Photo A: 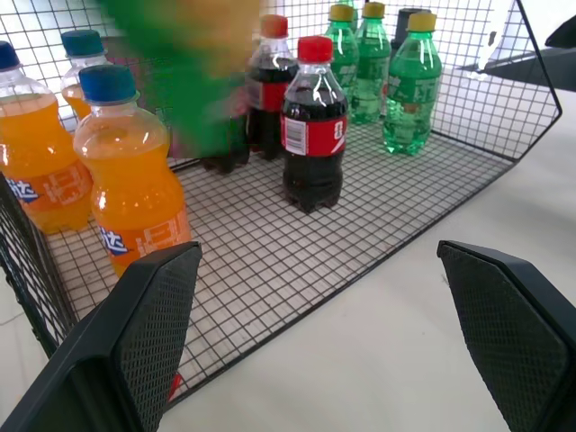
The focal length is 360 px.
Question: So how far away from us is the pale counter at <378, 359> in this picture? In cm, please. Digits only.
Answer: 22.5

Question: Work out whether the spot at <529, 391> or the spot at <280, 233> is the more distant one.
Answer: spot at <280, 233>

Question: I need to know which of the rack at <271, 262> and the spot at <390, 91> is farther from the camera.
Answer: spot at <390, 91>

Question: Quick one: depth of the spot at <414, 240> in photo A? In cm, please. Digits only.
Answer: 32.0

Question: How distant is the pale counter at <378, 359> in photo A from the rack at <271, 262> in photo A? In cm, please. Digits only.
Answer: 11.5

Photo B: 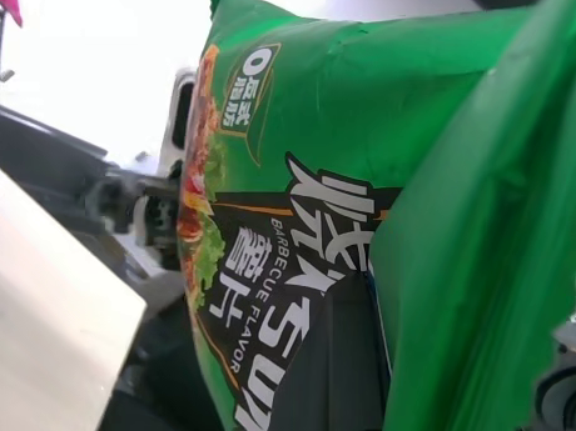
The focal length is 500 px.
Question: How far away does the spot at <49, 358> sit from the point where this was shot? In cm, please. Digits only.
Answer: 48.0

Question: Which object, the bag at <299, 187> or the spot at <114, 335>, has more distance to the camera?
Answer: spot at <114, 335>

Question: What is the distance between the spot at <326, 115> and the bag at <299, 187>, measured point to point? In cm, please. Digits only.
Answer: 1.7

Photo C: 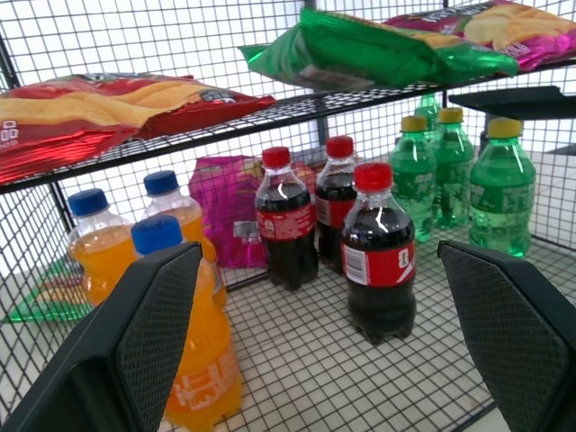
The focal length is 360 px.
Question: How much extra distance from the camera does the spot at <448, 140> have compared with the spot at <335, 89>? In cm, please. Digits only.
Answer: 20.8

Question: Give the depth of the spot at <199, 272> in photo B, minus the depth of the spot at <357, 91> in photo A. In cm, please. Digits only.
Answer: -33.7

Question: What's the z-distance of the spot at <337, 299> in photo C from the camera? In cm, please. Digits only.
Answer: 37.3

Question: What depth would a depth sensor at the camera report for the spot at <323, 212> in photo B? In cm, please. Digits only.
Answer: 10.3

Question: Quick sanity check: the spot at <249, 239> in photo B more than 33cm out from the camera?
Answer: no

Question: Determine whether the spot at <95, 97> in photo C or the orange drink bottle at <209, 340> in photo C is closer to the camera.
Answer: spot at <95, 97> in photo C

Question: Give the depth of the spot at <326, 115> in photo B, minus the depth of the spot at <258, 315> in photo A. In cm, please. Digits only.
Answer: -15.2

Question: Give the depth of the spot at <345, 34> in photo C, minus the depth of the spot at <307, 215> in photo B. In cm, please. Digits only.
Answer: 9.1

